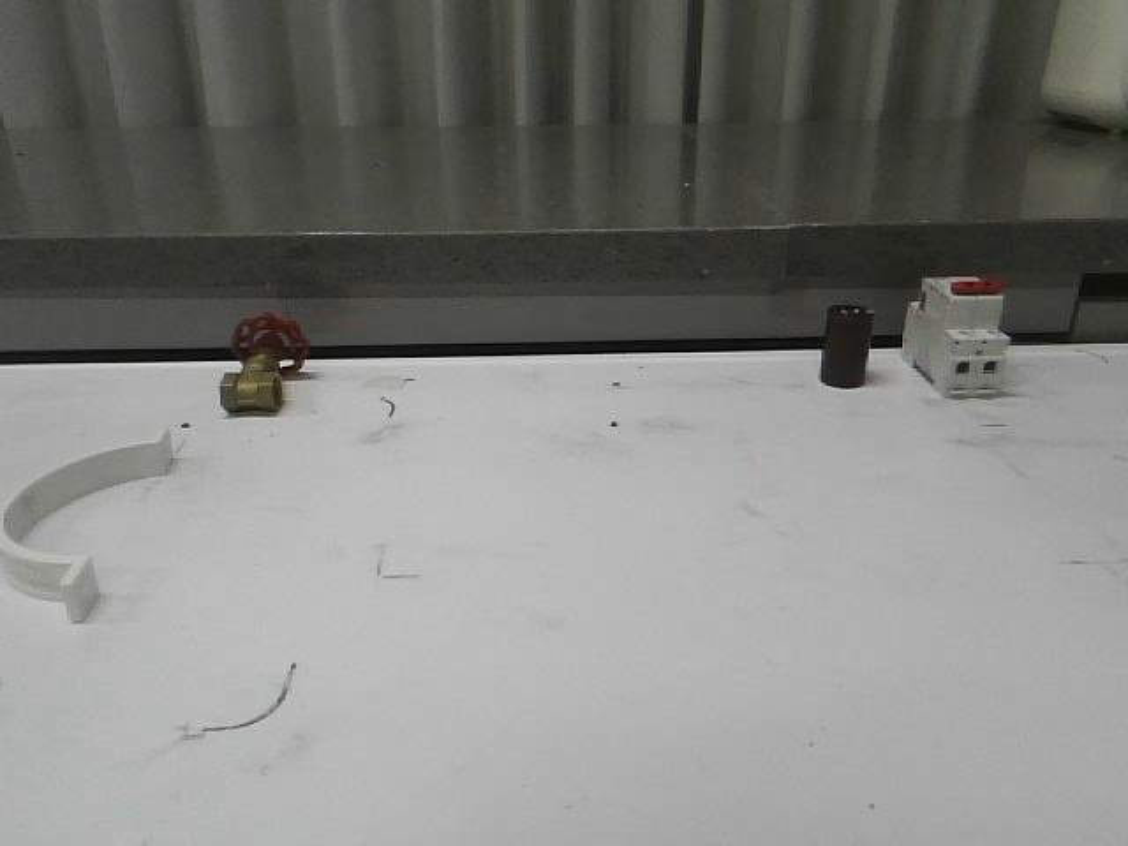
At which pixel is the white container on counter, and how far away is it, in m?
(1086, 67), 1.012 m
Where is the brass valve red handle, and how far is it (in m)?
(265, 341), 0.600 m
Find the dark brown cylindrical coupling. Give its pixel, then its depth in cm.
(845, 348), 57.7 cm
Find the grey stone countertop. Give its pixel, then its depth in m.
(89, 210), 1.289 m
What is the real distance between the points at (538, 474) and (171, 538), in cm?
19.4
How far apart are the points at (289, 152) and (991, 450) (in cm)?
107.9
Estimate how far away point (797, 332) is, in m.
0.663
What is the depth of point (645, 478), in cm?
48.6
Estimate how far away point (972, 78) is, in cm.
119.9
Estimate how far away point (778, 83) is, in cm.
122.5
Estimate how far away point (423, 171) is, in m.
1.321
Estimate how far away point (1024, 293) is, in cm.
65.6
